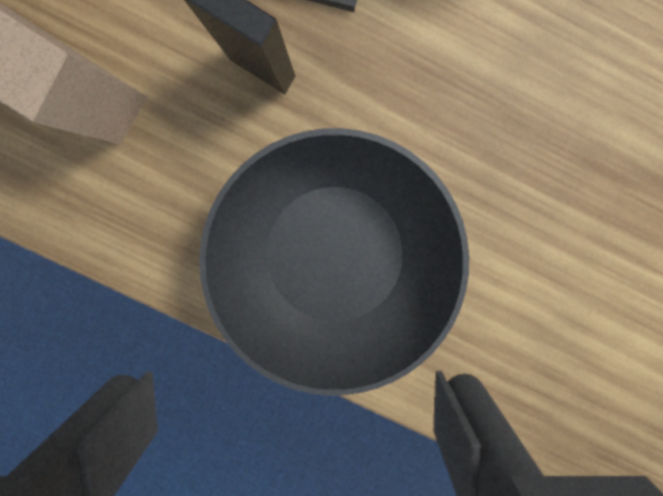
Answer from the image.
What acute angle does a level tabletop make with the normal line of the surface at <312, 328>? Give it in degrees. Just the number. 49
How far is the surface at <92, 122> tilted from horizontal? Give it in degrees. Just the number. 90
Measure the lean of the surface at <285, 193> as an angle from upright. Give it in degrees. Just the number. 48
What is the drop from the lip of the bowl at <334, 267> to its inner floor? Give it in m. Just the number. 0.048
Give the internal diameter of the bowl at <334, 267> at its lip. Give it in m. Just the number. 0.123
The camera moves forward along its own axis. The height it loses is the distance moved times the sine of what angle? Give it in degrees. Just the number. 84
